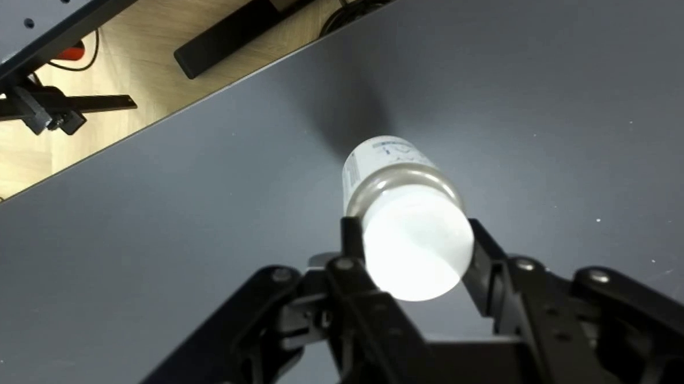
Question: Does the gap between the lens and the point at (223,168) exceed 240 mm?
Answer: Yes.

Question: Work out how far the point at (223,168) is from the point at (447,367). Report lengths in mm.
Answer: Looks like 254 mm.

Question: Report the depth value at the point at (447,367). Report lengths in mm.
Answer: I'd estimate 84 mm.

